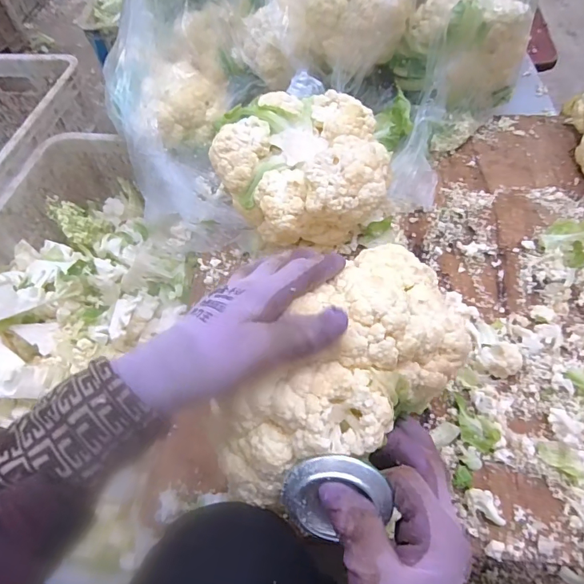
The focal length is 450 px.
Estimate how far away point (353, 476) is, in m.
0.255
